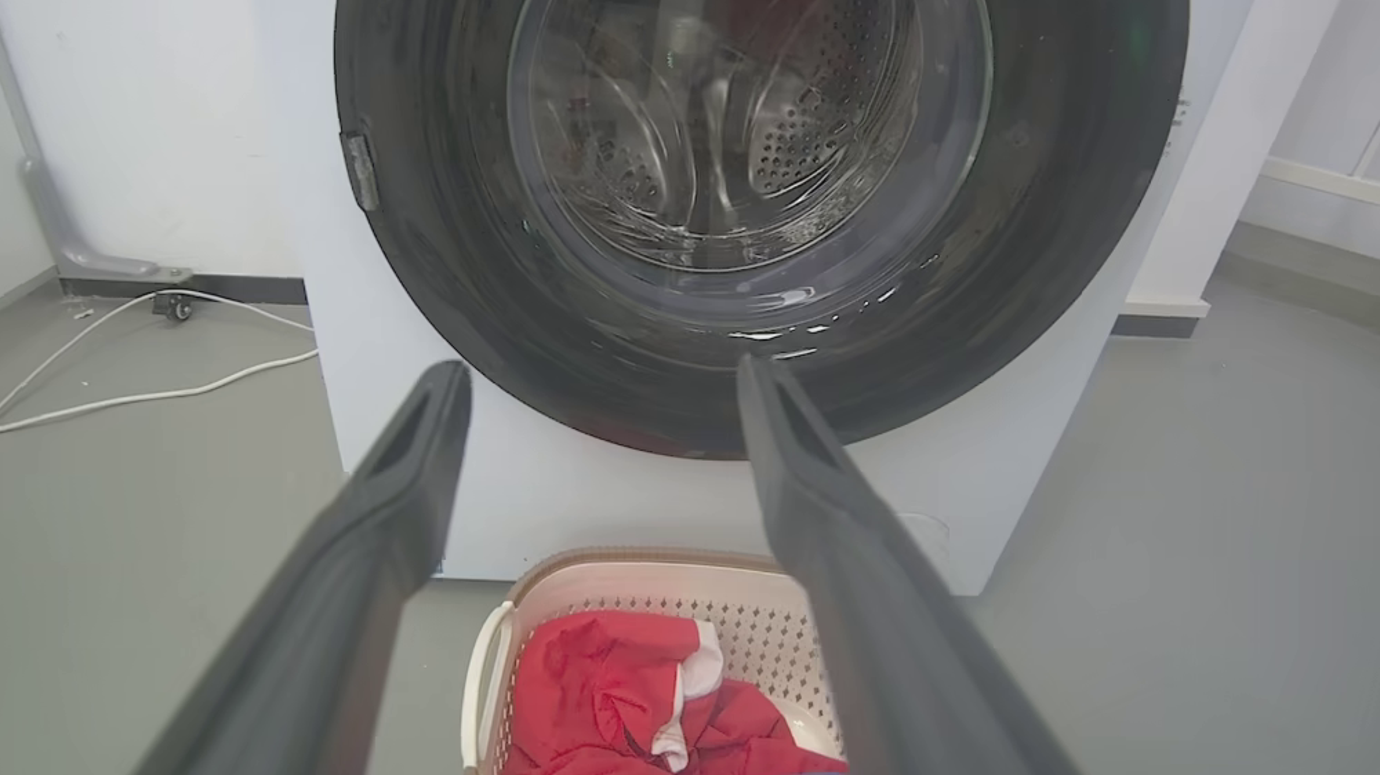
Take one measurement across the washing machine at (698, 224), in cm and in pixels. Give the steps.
Actual span: about 59.6 cm
Endpoints: (293, 224), (1155, 224)
Apparent span = 1155 - 293 = 862 px
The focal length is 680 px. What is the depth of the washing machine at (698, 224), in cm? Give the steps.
Depth = focal length * actual span / apparent span = 680 * 59.6 / 862 = 47.0 cm
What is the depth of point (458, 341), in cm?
47.3
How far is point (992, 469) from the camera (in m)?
0.575
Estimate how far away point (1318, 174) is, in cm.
137.8
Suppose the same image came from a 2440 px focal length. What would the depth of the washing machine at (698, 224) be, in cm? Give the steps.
Depth = focal length * actual span / apparent span = 2440 * 59.6 / 862 = 168.7 cm
